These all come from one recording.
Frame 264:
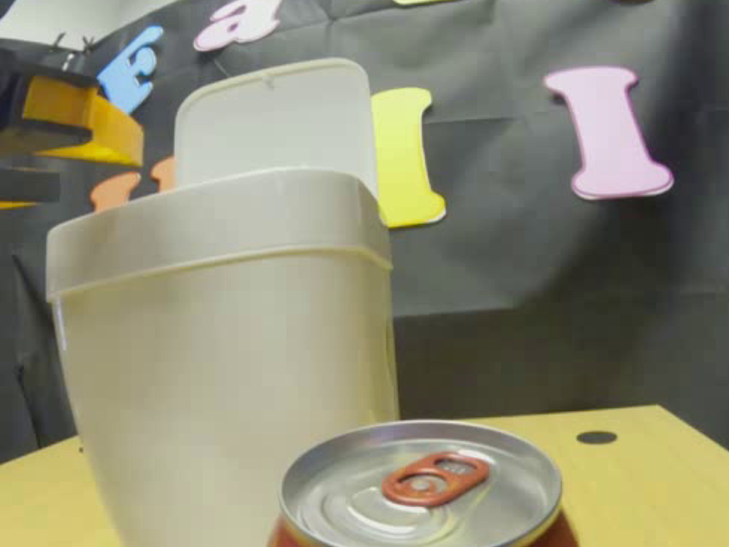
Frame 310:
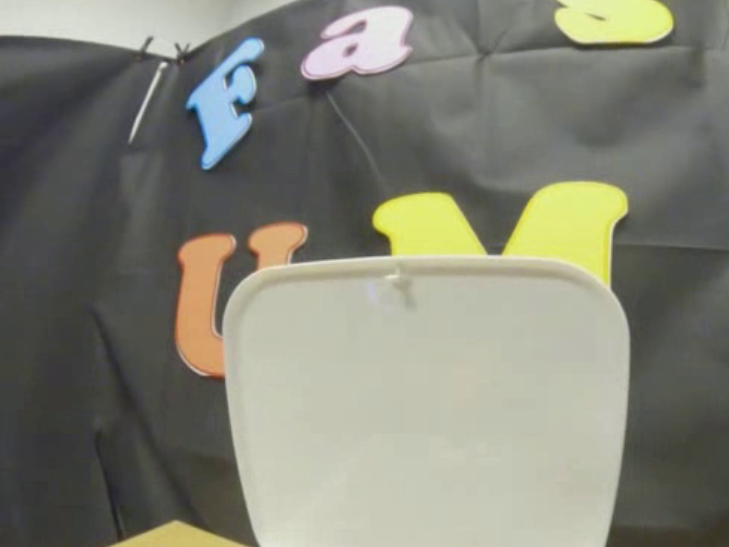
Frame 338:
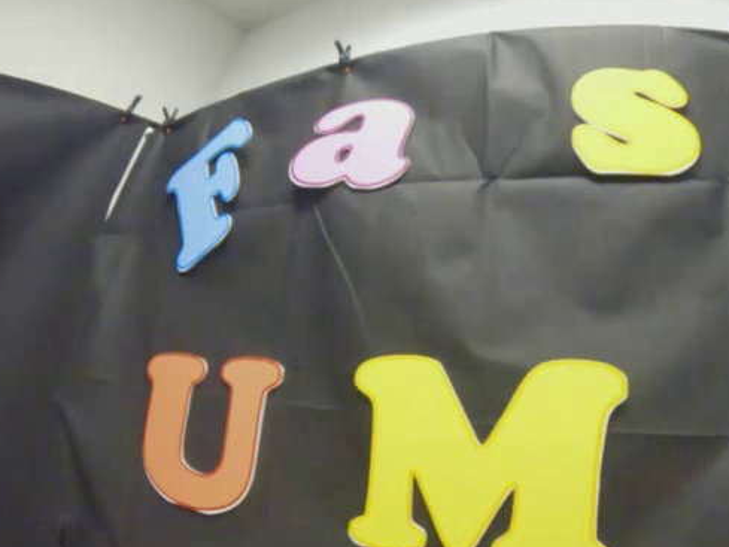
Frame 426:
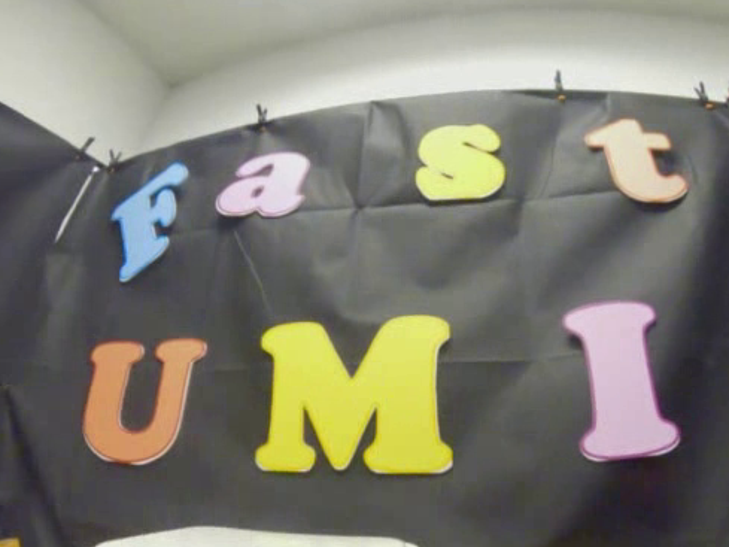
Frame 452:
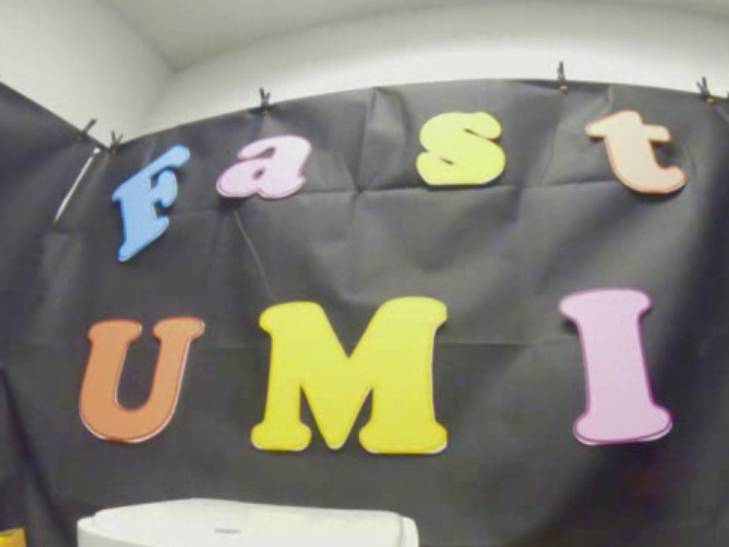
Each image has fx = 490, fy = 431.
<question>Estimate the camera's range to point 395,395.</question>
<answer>It's roughly 786 millimeters from the lens.</answer>
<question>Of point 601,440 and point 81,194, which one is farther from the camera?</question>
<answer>Point 81,194 is the farther one.</answer>
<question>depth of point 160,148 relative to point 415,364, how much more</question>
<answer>My estimate is 537 millimeters.</answer>
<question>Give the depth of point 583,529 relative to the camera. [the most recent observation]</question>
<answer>It's 577 millimeters away.</answer>
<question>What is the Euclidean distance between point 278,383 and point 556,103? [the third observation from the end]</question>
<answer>671 millimeters or so.</answer>
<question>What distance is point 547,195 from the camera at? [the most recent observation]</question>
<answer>It's about 914 millimeters away.</answer>
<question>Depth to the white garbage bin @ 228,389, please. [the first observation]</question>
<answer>It's 220 millimeters away.</answer>
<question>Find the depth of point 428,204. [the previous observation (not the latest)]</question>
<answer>Point 428,204 sits about 992 millimeters away.</answer>
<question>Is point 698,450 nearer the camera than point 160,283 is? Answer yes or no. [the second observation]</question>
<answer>Yes.</answer>
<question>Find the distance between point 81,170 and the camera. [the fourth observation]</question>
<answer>Its depth is about 1406 millimeters.</answer>
